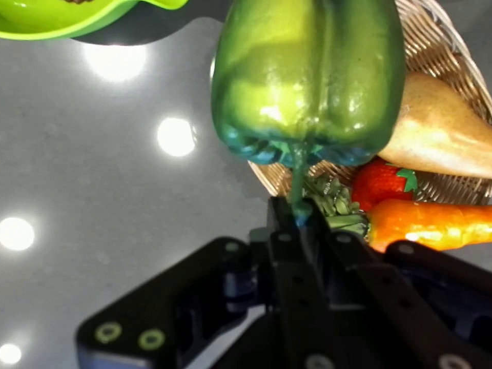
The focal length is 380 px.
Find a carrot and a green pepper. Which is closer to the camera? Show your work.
Carrot: at (456, 222), depth ≈ 25.1 cm
Green pepper: at (308, 77), depth ≈ 13.5 cm
Comparison: 13.5 < 25.1
Closer to the camera: green pepper
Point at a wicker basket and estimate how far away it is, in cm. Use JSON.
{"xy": [431, 35], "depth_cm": 25.3}
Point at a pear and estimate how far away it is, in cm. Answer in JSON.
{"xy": [449, 134], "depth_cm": 24.0}
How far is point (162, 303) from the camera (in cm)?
9.3
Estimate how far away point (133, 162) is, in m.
0.339
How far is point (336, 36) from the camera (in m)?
0.133
